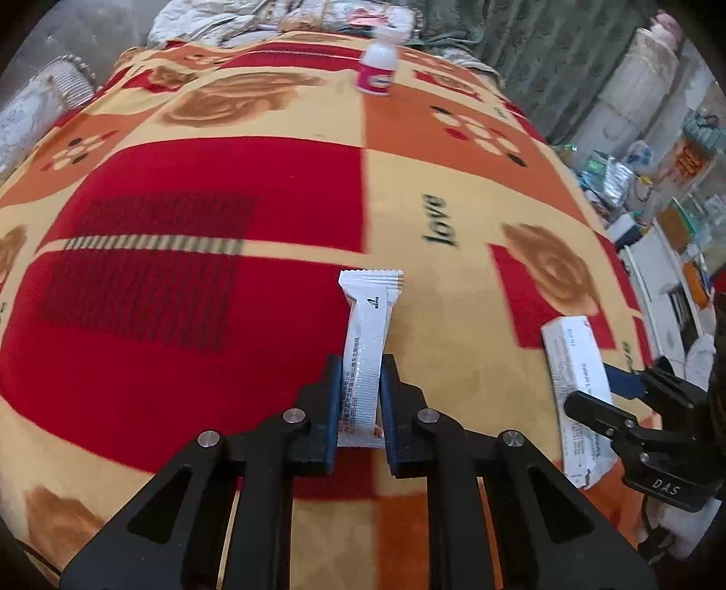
Estimate the distance that separates the white snack wrapper at (370,336) and the surface at (244,253). In mm, please. No need to be exact. Answer can't see it if you can't see it.
92

Locate a patterned blanket with one point. Answer can't see it if you can't see it.
(182,282)

How much distance separates the camera from the surface at (502,263)? In mm, please. No need to be exact.
198

